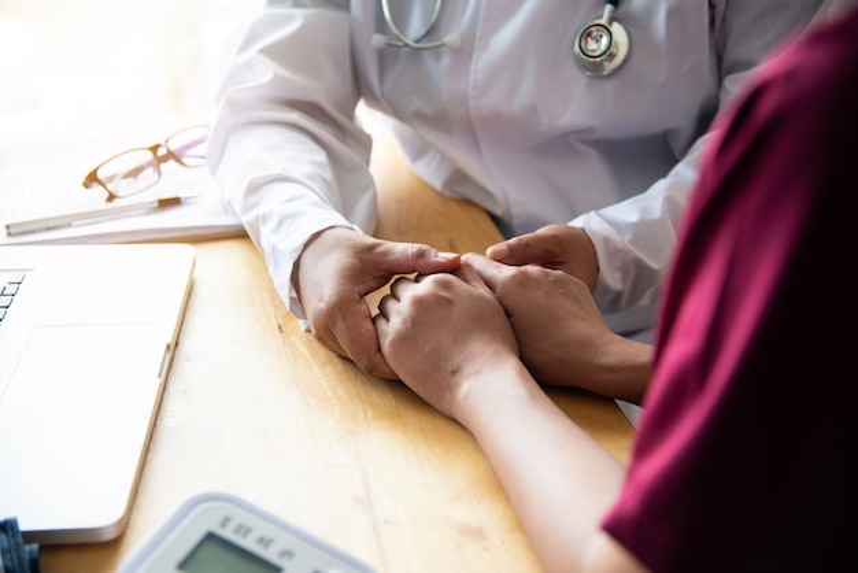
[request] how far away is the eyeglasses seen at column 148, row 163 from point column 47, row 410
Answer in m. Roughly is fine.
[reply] About 0.4 metres apart.
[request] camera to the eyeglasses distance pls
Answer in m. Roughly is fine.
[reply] Close to 1.4 metres.
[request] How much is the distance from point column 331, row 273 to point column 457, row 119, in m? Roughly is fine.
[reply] Roughly 0.3 metres in a straight line.
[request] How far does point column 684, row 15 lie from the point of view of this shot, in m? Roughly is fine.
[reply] Around 1.3 metres.
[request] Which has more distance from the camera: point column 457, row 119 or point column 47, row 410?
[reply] Looks like point column 457, row 119.
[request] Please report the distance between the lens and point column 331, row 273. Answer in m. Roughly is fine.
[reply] Depth: 1.1 metres.
